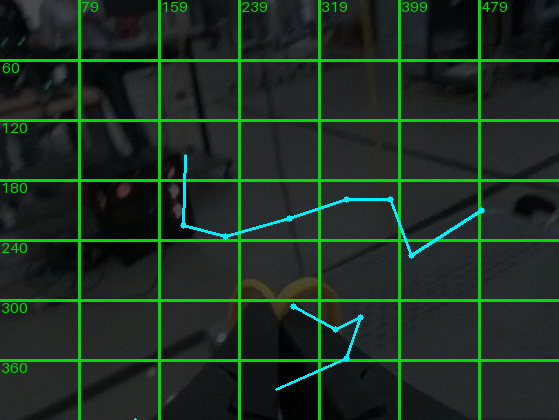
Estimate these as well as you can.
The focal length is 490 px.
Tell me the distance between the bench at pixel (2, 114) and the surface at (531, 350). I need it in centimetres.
~216 centimetres

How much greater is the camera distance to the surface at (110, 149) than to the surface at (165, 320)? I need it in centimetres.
55 centimetres.

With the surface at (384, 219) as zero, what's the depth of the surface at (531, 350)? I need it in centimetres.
Something like -222 centimetres.

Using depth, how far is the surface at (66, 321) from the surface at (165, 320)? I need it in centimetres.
46 centimetres

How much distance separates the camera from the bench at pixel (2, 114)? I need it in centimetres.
I'd say 196 centimetres.

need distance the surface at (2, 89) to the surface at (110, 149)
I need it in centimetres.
Around 58 centimetres.

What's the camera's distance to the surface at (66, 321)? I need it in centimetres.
It's 202 centimetres away.

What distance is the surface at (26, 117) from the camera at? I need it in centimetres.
The camera is 201 centimetres from the surface at (26, 117).

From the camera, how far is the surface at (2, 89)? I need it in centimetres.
That's 223 centimetres.

